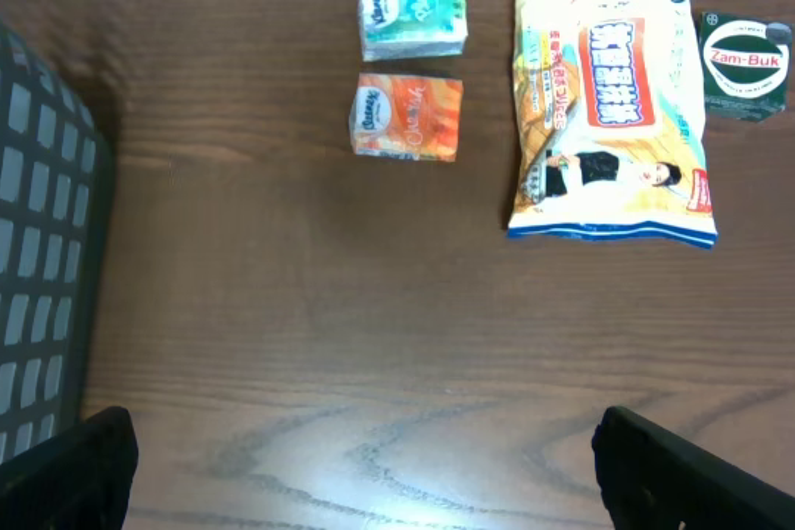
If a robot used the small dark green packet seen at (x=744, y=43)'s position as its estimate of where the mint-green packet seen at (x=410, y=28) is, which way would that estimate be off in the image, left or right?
right

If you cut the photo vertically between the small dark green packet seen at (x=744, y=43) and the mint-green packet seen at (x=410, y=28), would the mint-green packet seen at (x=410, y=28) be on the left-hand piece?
yes

